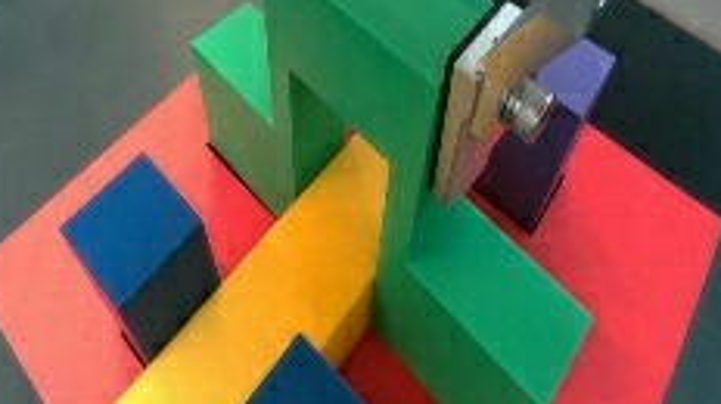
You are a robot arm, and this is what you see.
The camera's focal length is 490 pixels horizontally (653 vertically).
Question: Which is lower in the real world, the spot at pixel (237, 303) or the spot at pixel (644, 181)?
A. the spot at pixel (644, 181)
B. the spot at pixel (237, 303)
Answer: A

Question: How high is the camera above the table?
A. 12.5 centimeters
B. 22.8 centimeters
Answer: B

